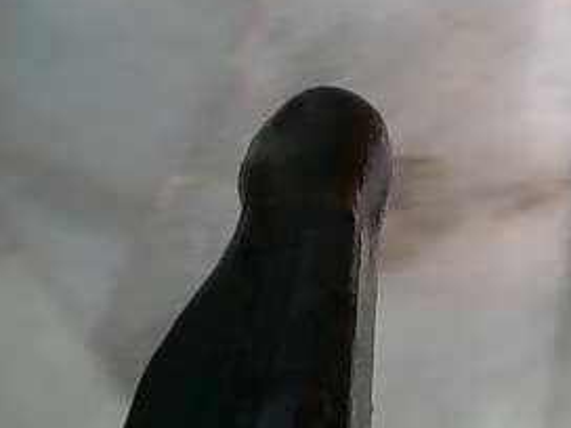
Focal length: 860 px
Has point <418, 357> got more than 1.2 m of space between it and the camera? nope
camera to point <469, 368> distance pls
Round it. about 0.65 m
Based on this photo, what's the distance between point <454, 286> and the marble floor @ <441, 133>? Round it. about 0.12 m
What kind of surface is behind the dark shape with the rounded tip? A pale, blurry surface.
Find the distance between the marble floor @ <441, 133> and the camera. Round it. about 0.63 m
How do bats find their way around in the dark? Many bats make high-pitched sounds and listen for the echoes.
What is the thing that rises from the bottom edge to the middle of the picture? It is a dark object with a rounded tip, probably a finger of the gripper.
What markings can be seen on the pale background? It has soft, blurry brownish streaks and patches on grey.
